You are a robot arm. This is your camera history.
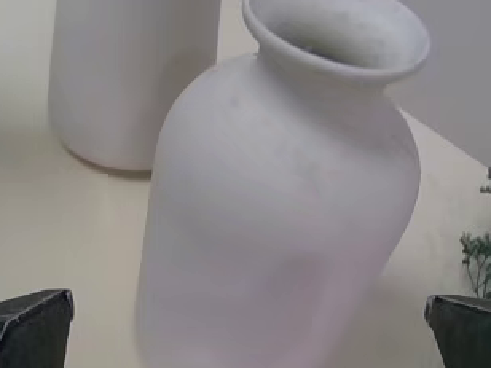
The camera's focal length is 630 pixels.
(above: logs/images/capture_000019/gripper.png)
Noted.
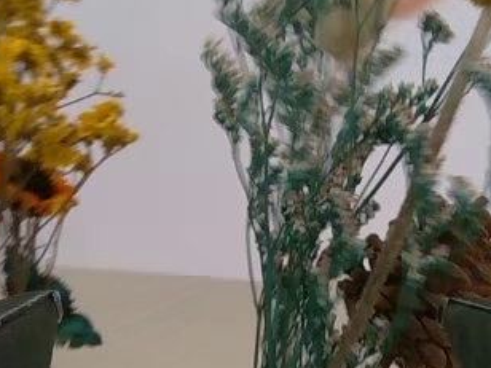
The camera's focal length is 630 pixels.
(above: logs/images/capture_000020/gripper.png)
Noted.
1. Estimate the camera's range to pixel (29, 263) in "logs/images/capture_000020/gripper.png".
21.9 cm.
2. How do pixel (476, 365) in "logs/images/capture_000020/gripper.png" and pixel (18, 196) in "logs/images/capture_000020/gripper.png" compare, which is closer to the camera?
Pixel (476, 365) in "logs/images/capture_000020/gripper.png", I think.
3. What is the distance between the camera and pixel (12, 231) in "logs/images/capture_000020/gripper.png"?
Approximately 21.3 cm.
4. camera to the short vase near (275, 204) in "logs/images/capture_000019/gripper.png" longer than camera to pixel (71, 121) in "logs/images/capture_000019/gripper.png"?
no
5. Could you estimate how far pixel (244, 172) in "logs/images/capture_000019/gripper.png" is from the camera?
Close to 17.1 cm.
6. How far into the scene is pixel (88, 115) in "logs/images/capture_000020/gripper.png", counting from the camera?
Approximately 20.2 cm.
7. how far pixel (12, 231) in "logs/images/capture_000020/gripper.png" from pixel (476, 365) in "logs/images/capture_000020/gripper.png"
It's about 16.5 cm.
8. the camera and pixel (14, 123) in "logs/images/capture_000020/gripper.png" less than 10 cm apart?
no
